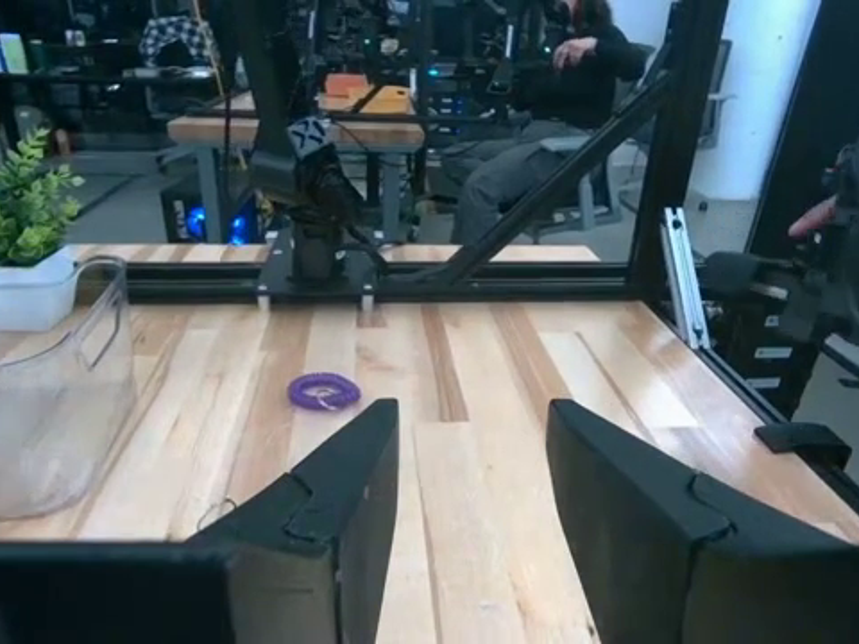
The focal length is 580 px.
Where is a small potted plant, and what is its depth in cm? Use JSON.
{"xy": [9, 211], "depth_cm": 49.2}
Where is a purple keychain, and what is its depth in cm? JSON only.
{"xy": [326, 392], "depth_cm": 46.7}
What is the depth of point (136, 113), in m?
3.878
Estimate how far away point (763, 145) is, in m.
3.155
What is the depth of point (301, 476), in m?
0.074
